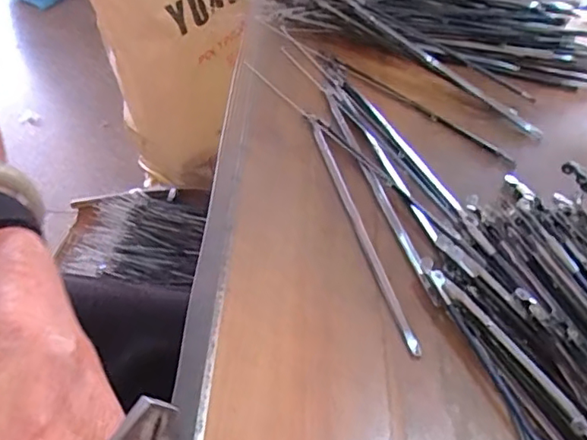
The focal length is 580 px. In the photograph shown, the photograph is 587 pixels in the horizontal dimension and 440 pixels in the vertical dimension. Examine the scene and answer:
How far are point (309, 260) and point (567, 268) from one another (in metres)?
0.128

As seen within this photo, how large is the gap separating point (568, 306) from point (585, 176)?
0.063m

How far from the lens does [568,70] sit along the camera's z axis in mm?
425

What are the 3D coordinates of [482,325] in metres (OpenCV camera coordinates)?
(0.090, 0.050, 0.275)

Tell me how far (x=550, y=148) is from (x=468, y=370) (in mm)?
178

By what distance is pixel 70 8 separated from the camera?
5.597 feet

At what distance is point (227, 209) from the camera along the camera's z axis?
1.121 feet

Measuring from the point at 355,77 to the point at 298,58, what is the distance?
5.1 centimetres

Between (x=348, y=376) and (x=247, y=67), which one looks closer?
(x=348, y=376)

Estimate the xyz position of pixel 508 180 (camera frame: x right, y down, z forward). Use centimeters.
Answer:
(13.0, -2.4, 35.1)

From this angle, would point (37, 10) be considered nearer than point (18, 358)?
No

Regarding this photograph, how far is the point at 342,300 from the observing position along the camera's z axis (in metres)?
0.297

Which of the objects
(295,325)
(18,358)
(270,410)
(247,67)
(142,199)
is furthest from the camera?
(142,199)

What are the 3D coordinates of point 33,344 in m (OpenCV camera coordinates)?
(-0.083, 0.040, 0.182)

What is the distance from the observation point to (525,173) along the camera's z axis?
1.176 ft

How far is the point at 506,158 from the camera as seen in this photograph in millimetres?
366

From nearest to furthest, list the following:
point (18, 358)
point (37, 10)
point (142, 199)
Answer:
point (18, 358), point (142, 199), point (37, 10)

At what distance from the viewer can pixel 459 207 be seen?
325 mm

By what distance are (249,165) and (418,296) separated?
0.138 m

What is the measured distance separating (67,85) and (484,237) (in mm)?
1499

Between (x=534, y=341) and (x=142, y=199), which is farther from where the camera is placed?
(x=142, y=199)

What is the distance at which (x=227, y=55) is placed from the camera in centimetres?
95.2

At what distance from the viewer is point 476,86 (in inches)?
15.95
